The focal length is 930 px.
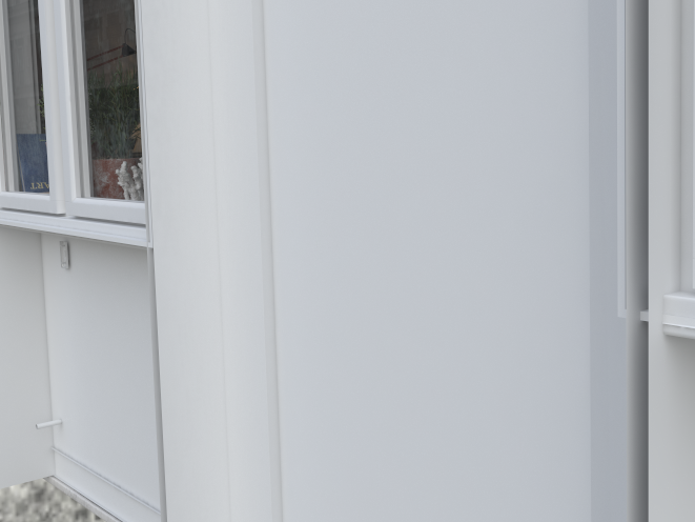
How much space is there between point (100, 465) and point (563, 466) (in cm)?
167

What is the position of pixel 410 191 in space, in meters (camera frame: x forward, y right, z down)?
(1.52, 0.10, -0.11)

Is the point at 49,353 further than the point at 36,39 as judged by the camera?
Yes

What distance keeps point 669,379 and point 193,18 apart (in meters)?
1.26

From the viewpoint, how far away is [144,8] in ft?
5.98

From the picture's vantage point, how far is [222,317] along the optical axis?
1989mm

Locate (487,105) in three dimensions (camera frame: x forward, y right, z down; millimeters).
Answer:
(1365, 207, -230)

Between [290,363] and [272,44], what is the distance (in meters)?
0.62

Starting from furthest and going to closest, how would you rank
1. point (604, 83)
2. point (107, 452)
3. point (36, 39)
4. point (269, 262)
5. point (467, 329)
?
1. point (107, 452)
2. point (36, 39)
3. point (269, 262)
4. point (467, 329)
5. point (604, 83)

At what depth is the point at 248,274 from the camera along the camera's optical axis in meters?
1.89

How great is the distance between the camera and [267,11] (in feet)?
5.86

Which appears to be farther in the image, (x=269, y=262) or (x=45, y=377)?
(x=45, y=377)

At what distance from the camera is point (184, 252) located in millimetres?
1923

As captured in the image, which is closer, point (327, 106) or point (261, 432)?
point (327, 106)

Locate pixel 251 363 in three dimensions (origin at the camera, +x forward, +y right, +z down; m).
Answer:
(1.91, -0.19, 0.21)

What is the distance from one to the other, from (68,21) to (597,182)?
1.49 metres

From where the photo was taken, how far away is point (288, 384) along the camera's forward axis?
186cm

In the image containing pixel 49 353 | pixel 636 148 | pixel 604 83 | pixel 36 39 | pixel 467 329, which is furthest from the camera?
pixel 49 353

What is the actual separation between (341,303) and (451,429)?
33 cm

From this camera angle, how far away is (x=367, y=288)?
1637 mm

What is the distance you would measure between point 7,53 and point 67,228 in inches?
25.1

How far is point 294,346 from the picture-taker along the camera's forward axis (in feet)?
6.02

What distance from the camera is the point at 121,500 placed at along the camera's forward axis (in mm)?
2559
